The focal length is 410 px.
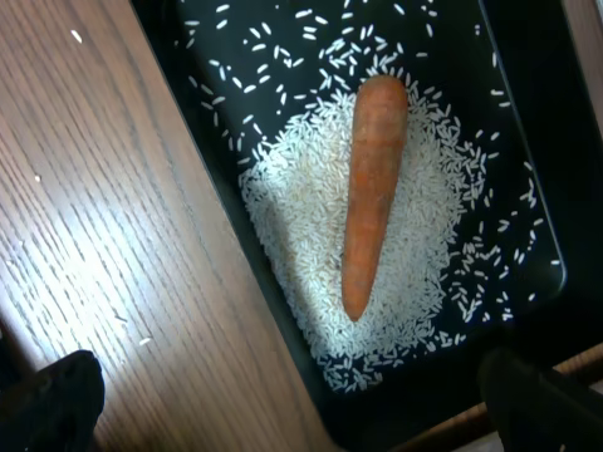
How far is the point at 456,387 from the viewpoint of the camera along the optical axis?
9.22 inches

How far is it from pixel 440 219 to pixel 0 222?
0.240 m

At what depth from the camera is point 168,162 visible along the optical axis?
21.5 cm

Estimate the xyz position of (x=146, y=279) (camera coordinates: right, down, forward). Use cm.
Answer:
(-8.6, 2.9, 22.2)

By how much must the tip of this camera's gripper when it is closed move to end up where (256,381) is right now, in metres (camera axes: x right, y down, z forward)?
(-0.023, 0.058, 0.145)

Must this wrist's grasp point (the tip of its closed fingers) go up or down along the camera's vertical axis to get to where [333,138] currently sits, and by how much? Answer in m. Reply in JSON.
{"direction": "up", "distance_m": 0.082}

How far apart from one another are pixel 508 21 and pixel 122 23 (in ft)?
0.667

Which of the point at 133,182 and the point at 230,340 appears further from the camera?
the point at 230,340

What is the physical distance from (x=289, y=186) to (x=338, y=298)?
0.230 ft

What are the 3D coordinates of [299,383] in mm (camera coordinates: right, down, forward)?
(-1, 95, 245)

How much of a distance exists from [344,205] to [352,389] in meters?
0.112

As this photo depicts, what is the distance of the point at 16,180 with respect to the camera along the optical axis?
8.05 inches

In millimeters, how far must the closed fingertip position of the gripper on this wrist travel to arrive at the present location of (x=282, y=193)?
138

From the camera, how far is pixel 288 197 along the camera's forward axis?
0.224 meters

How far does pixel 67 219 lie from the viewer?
21.1 cm

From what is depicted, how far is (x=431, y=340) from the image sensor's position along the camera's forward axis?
250 millimetres

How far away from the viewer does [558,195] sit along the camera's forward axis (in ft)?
0.796

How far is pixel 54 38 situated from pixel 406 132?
7.47 inches

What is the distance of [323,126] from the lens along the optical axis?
0.731 feet

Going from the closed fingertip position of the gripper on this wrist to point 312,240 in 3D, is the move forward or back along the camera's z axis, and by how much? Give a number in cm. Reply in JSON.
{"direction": "forward", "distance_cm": 13.4}

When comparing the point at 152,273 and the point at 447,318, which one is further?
the point at 447,318

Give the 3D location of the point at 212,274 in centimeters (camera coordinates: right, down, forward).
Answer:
(-5.0, 2.7, 22.7)

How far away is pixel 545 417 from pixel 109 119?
0.708 feet

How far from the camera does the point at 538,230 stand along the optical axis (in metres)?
0.252
